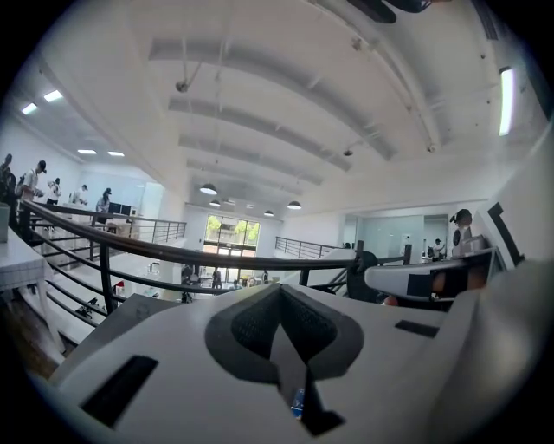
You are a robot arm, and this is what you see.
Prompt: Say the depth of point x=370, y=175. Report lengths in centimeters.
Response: 369.8 cm

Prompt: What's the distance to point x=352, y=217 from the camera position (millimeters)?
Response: 5184 mm

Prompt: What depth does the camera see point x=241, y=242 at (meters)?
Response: 6.852 m

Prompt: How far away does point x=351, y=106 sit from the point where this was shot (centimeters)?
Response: 192.2 cm

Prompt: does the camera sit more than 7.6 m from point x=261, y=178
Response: no

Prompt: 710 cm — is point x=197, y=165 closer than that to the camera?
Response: yes

